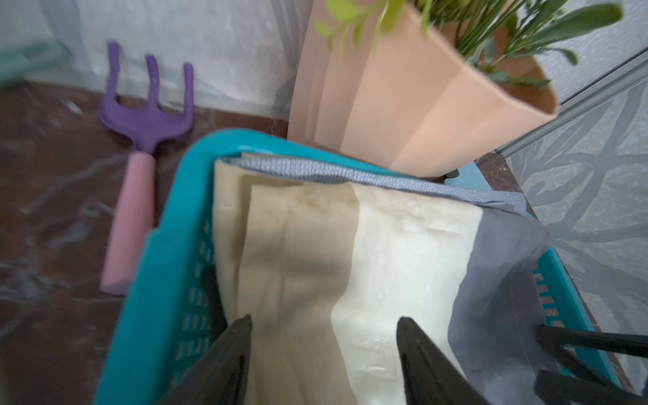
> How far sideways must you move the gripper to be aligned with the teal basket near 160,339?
58mm to the left.
